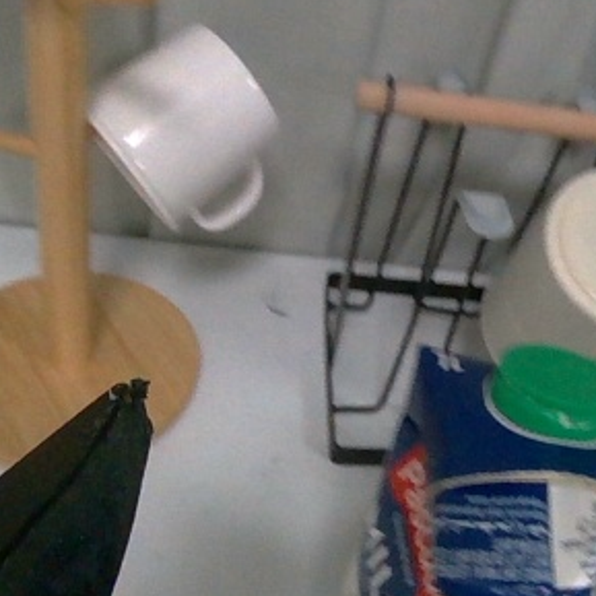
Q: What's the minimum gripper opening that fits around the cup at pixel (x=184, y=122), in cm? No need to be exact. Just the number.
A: 7
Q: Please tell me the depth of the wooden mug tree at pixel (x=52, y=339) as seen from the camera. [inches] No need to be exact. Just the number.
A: 15
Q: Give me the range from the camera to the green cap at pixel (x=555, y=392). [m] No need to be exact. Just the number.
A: 0.20
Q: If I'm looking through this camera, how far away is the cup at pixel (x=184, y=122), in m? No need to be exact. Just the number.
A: 0.34
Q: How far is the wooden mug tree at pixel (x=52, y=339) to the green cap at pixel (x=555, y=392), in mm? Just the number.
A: 283
